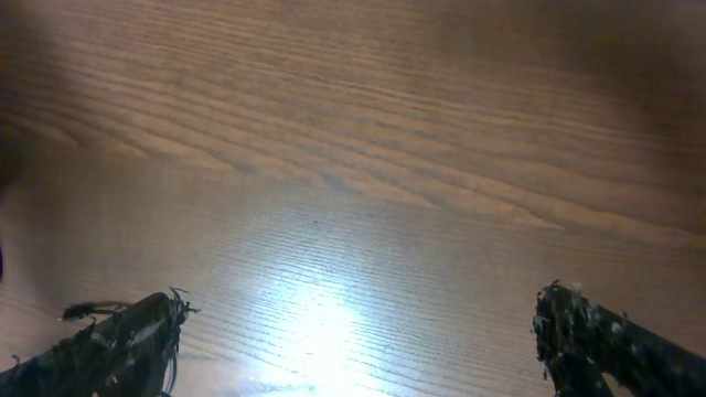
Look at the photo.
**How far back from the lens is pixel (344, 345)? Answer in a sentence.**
By my estimate, pixel (344, 345) is 12.9 in from the camera.

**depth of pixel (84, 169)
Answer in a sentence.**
The photo places pixel (84, 169) at a depth of 13.5 in.

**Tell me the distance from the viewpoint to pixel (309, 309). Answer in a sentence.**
The camera sees pixel (309, 309) at a depth of 12.9 in.

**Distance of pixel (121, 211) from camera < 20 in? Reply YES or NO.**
YES.

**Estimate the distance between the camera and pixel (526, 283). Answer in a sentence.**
By my estimate, pixel (526, 283) is 12.0 in from the camera.

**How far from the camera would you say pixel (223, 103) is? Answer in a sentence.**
Measured from the camera, pixel (223, 103) is 12.7 in away.

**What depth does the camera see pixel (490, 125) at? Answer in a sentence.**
The range from the camera to pixel (490, 125) is 11.7 in.

